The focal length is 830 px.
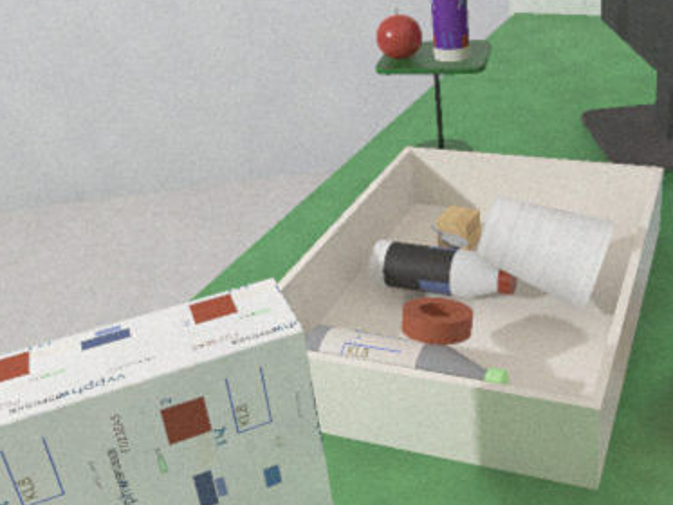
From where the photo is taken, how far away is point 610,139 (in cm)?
108.8

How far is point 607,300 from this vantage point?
30.70 inches

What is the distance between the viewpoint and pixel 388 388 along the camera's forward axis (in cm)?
62.6

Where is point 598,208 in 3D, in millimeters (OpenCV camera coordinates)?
(295, -49, 901)

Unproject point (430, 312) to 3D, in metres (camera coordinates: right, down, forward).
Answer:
(0.082, 0.052, 0.711)

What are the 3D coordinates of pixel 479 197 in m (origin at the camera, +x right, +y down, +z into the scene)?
(0.169, -0.065, 0.963)

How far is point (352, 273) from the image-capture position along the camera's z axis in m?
0.87

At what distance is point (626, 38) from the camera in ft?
3.83

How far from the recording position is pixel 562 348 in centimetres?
72.6

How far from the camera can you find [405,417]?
0.63m

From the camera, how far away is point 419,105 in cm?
131.4

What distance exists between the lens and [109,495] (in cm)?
45.8

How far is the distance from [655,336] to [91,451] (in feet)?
1.64
